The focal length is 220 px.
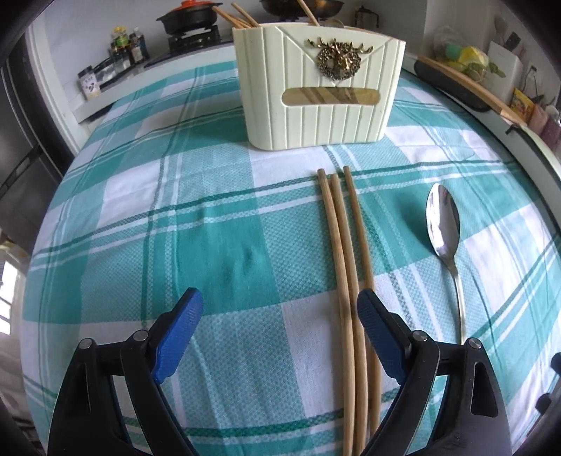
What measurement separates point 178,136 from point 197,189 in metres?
0.118

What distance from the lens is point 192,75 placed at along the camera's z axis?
0.404 meters

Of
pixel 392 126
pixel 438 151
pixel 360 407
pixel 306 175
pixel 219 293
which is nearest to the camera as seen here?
pixel 360 407

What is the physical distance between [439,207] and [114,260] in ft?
0.911

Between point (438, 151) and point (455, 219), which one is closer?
point (455, 219)

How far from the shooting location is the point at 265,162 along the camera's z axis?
20.0 cm

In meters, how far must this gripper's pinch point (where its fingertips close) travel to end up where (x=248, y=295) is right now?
0.020

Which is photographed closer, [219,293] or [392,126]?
[219,293]

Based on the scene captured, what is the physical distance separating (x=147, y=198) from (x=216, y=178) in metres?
0.074

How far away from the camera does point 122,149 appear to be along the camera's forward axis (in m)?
0.247

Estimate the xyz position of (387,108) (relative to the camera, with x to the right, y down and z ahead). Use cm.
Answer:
(11.5, -12.9, 17.9)

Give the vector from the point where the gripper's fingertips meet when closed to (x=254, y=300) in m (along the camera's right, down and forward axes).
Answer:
(-0.015, 0.008, 0.001)

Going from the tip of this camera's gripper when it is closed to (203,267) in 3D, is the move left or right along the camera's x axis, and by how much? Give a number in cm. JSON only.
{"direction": "left", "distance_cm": 5.2}

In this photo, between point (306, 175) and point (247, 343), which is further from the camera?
point (306, 175)

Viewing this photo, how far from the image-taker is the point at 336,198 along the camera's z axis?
0.168 meters

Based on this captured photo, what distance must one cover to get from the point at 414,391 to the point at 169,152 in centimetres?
28.7

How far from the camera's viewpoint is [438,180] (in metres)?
0.184

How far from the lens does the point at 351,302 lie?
0.124 meters

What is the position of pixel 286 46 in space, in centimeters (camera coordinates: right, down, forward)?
(0.6, -14.0, 12.0)

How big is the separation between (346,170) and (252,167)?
87 mm

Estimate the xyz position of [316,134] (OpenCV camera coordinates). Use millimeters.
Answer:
(37, -98, 199)

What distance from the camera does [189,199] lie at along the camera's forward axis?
0.180 metres

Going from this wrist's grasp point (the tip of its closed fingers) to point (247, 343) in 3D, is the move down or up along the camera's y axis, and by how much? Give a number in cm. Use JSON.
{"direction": "down", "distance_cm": 3.1}

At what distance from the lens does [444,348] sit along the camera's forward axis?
58 millimetres

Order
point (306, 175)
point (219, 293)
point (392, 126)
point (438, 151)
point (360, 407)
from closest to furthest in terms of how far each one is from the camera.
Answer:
1. point (360, 407)
2. point (219, 293)
3. point (306, 175)
4. point (438, 151)
5. point (392, 126)

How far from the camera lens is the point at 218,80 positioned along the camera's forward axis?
364 mm

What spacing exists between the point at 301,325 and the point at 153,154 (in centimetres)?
25.0
